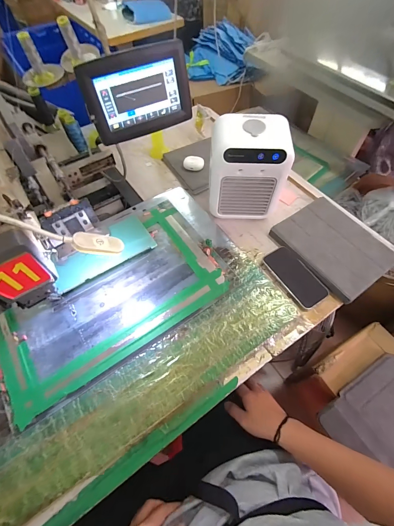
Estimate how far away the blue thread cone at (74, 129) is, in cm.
90.7
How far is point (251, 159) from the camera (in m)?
0.530
